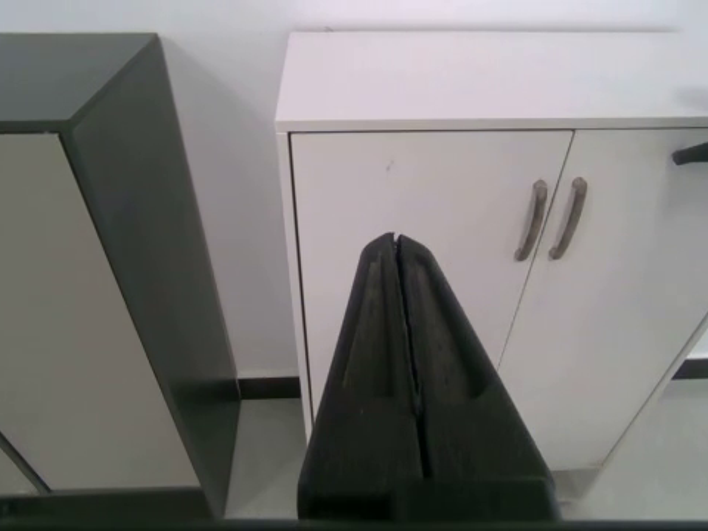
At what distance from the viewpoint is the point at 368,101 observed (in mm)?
384

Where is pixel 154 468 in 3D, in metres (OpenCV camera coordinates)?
(-0.273, 0.278, 0.654)

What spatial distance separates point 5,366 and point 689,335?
0.75 metres

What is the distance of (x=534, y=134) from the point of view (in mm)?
368

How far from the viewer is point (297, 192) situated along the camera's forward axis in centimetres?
38.5

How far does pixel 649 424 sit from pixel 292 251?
2.682ft

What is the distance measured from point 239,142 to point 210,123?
0.04 metres

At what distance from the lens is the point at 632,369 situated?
57.6cm

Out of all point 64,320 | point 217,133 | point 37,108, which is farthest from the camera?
point 217,133

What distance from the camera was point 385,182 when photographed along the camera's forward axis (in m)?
0.38

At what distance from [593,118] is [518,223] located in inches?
3.94

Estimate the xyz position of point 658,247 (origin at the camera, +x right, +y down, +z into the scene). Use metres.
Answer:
(0.288, -0.017, 0.450)

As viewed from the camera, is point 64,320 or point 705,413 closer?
point 64,320

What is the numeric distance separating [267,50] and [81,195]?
0.912 ft

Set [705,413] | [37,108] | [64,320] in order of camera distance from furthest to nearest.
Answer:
[705,413] > [64,320] > [37,108]

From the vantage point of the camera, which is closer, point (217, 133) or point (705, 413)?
point (217, 133)

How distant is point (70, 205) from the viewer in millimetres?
387

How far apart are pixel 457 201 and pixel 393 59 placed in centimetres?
16.2

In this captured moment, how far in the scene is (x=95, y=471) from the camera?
64.9 cm

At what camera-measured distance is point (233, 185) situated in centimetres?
65.9

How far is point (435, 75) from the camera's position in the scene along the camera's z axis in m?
0.43

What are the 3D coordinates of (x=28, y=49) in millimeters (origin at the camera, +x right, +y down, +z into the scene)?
(-320, -213, 476)
